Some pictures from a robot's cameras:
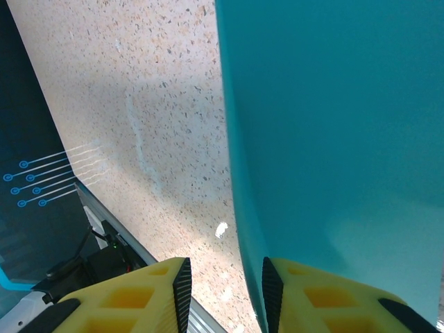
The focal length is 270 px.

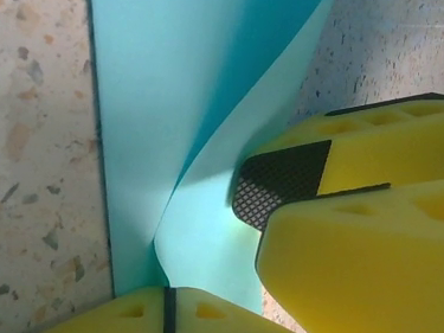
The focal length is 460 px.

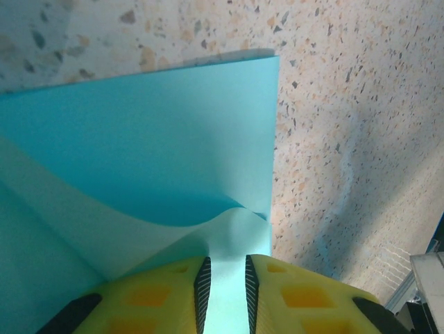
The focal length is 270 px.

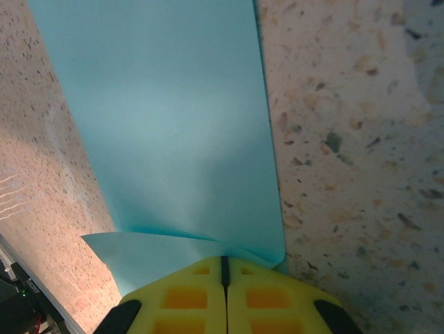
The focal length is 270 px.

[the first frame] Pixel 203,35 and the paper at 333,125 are 8.6 cm apart.
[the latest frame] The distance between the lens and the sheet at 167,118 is 8.4 cm.
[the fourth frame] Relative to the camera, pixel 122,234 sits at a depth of 13.1 cm.
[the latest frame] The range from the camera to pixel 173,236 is 10.7 cm.
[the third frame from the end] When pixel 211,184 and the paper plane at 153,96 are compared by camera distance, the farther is pixel 211,184.
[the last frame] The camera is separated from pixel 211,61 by 6.7 cm.
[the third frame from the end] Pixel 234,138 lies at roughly 10.5 cm from the camera.
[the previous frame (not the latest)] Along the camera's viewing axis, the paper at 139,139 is 6.2 cm out.
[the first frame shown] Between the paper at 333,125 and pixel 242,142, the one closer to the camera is the paper at 333,125.
